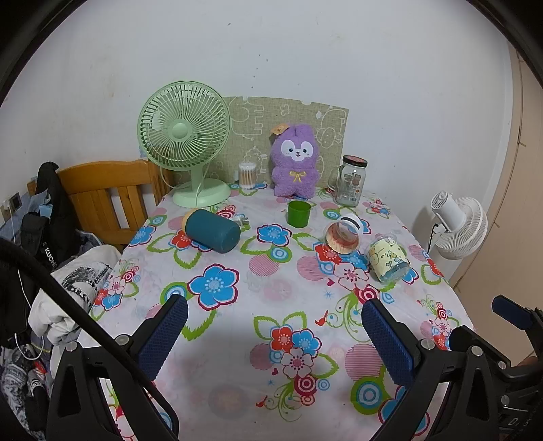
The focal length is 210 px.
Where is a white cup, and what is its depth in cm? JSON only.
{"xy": [343, 234], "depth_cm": 40.4}
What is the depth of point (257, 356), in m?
0.234
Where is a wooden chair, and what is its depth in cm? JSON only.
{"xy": [109, 193], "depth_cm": 62.3}
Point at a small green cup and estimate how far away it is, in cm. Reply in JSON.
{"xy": [299, 213], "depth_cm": 45.6}
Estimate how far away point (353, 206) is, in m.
0.583
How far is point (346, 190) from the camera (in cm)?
55.7
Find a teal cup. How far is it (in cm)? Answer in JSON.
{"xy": [213, 231], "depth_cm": 37.2}
